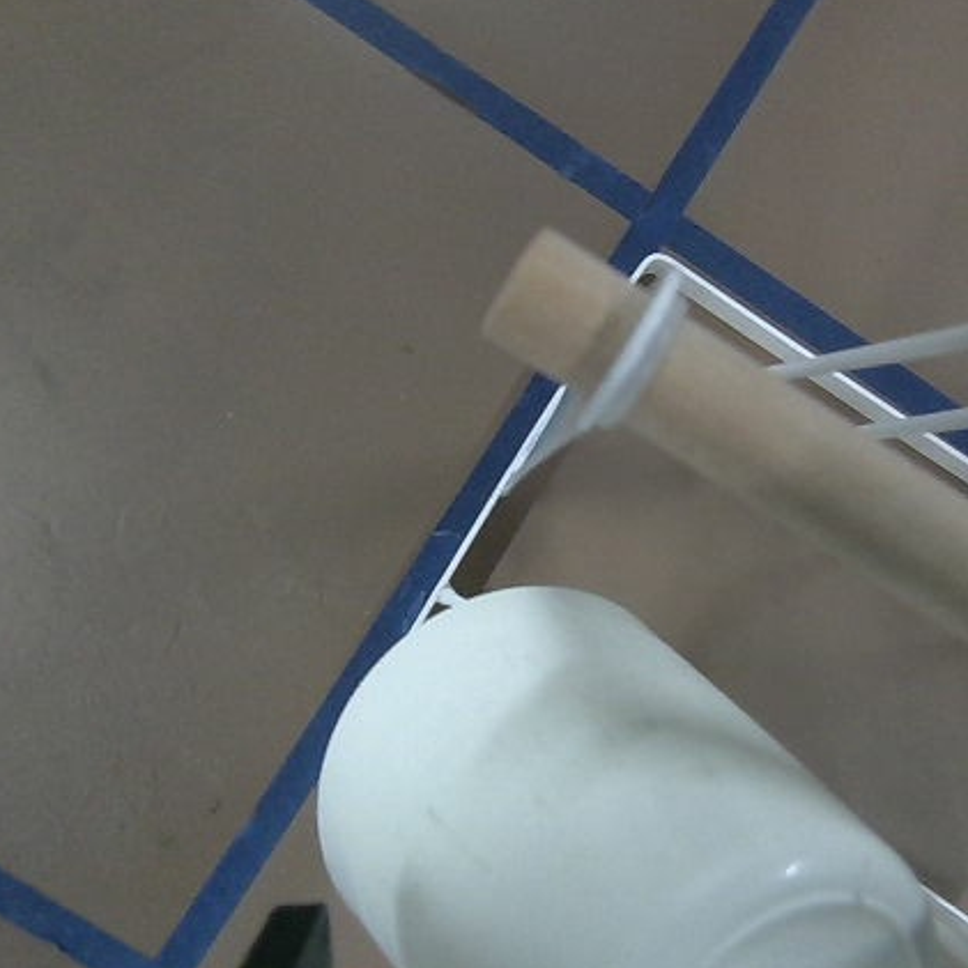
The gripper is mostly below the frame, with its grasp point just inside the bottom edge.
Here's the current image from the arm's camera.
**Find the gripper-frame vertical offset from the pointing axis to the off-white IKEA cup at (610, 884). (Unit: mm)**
19 up

